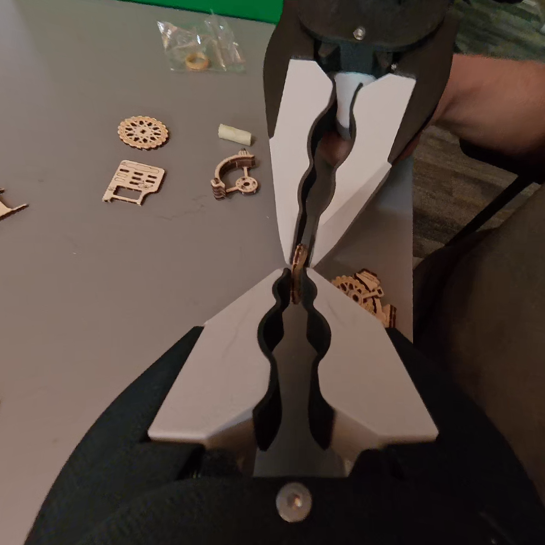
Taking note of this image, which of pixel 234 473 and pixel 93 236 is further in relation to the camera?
pixel 93 236

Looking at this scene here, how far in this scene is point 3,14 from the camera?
29.0 cm

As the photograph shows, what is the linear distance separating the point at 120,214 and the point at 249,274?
0.298 ft

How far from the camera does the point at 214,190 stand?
0.22 meters

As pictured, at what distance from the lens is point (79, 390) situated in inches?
5.97

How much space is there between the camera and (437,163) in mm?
1509

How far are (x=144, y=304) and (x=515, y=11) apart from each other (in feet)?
13.88

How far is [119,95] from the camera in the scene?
0.26 m

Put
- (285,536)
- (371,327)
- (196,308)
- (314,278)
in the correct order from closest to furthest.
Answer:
(285,536)
(371,327)
(314,278)
(196,308)

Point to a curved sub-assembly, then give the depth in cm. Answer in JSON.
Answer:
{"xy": [235, 179], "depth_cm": 23.7}

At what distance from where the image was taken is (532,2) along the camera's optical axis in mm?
2990

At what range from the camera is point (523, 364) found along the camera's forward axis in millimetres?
139

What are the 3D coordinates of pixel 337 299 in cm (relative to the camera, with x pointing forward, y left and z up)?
(10.6, -2.4, -1.0)

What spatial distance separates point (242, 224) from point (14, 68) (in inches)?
8.38

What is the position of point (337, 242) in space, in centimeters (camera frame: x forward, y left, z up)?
(15.4, -3.4, 1.5)

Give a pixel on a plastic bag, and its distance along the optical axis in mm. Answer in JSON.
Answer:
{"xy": [201, 44], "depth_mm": 300}

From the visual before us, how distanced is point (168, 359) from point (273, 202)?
16.8cm

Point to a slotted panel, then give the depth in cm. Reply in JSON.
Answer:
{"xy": [134, 182], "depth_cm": 21.8}

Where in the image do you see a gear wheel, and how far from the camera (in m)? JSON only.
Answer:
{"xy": [143, 132], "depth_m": 0.245}

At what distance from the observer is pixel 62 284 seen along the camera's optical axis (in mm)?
178

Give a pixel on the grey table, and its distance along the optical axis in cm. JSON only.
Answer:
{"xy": [58, 288], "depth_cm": 17.7}
